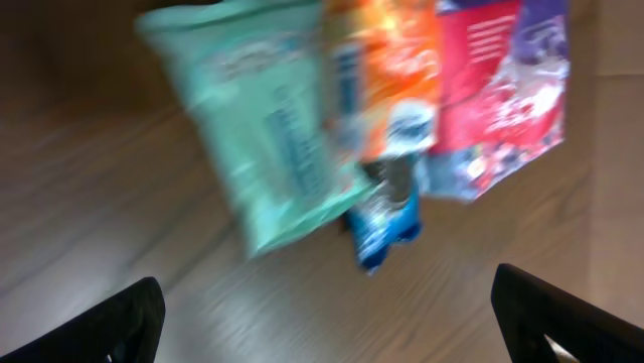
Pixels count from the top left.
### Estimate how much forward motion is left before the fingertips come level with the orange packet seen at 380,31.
The along-axis distance from the fingertips to the orange packet seen at 380,31 works out to 0.09m.

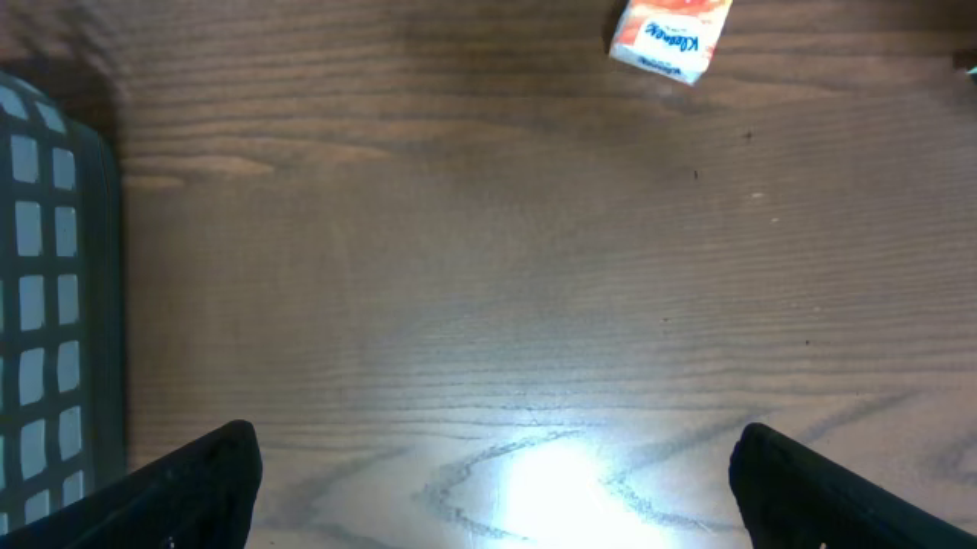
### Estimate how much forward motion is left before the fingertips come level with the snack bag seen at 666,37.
The along-axis distance from the fingertips to the snack bag seen at 666,37 works out to 0.23m.

